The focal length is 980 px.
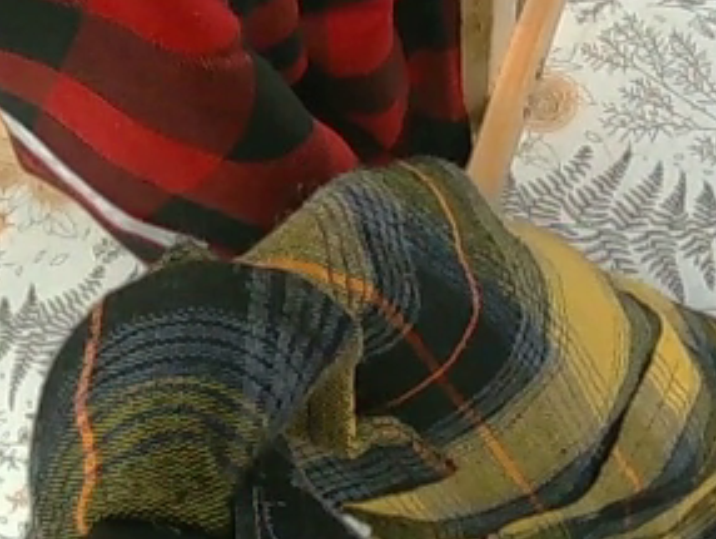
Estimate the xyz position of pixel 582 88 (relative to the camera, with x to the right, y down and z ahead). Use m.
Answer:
(0.126, -0.103, 0.582)

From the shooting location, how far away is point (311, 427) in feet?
0.444

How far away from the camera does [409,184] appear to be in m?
0.168

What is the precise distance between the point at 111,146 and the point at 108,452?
0.373ft

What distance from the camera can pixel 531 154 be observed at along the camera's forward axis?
0.572m

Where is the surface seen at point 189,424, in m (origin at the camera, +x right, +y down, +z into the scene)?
(-0.019, 0.017, 0.107)

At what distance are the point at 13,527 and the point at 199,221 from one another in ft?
1.201

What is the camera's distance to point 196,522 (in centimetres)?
9.6

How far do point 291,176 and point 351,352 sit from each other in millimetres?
98

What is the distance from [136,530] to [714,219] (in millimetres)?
503

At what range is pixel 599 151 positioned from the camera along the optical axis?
0.568 meters

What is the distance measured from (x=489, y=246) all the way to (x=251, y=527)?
0.323 ft

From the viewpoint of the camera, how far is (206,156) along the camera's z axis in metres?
0.203

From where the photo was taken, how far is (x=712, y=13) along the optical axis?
59.0 cm

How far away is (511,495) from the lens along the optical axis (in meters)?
0.223

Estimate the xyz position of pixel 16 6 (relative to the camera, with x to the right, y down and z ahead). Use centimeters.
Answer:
(-5.6, -4.3, 15.6)

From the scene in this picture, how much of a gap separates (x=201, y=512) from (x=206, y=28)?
0.095m

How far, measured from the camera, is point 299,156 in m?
0.220
